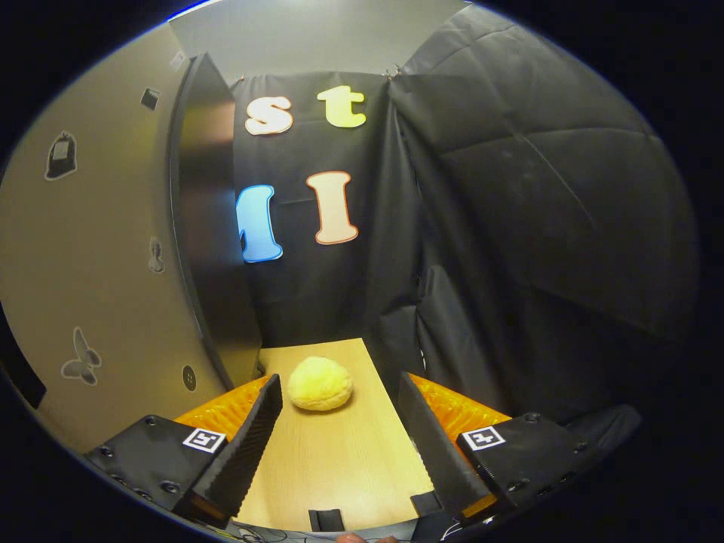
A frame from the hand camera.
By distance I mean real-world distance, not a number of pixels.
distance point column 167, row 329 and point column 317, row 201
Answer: About 602 mm
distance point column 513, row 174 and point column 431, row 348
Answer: About 607 mm
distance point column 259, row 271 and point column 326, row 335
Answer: About 326 mm
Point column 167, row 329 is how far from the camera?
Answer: About 197 mm
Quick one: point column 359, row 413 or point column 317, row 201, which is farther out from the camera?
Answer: Point column 317, row 201
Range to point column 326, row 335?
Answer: About 777 mm
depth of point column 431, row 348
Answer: About 717 mm
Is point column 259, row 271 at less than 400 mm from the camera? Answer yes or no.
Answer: No
